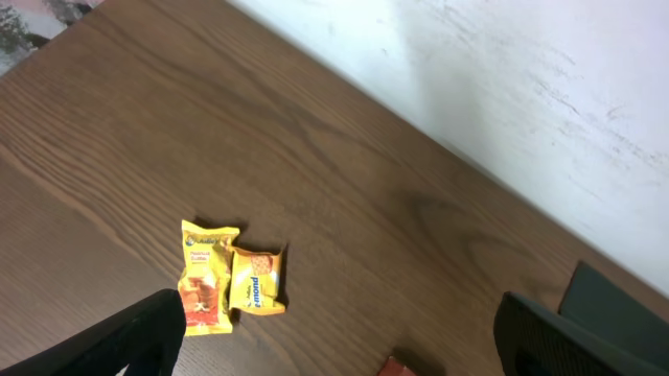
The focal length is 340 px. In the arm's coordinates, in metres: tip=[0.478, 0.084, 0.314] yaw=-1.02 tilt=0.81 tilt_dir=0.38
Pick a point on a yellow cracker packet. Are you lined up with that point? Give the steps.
Yellow cracker packet: pixel (203, 286)
Going straight down, the gripper lands at: (285, 307)
Gap right in the picture ≈ -0.090 m
Gap up in the picture ≈ 0.020 m
Picture right, in the arm's axes = (cos(yaw), sin(yaw)) = (cos(-1.02), sin(-1.02)) = (0.523, -0.852)
Picture up, in the arm's axes = (-sin(yaw), cos(yaw)) = (0.852, 0.523)
Move = gap right × picture right + gap up × picture up = -0.090 × (0.523, -0.852) + 0.020 × (0.852, 0.523) = (-0.030, 0.087) m
Goal = tip + move = (0.478, 0.084) + (-0.030, 0.087) = (0.448, 0.171) m
Length of the move = √((-0.030)² + 0.087²) = 0.092 m
Lined up (within 0.02 m)? 0.092 ≥ 0.02, so no
